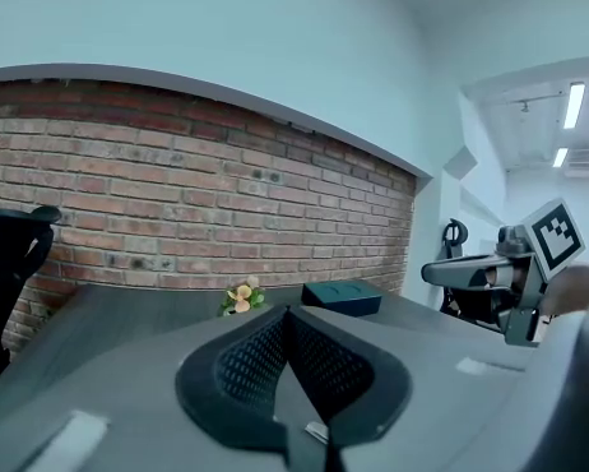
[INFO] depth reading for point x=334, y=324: 9.0 centimetres
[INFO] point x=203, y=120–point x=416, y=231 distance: 139.0 centimetres
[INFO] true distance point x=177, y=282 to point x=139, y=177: 37.1 centimetres
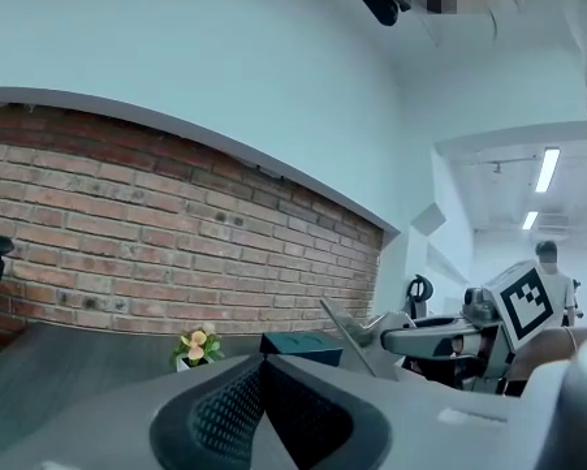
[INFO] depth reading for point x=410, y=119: 136.7 centimetres
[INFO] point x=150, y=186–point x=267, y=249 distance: 48.4 centimetres
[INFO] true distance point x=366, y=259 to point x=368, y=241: 11.9 centimetres
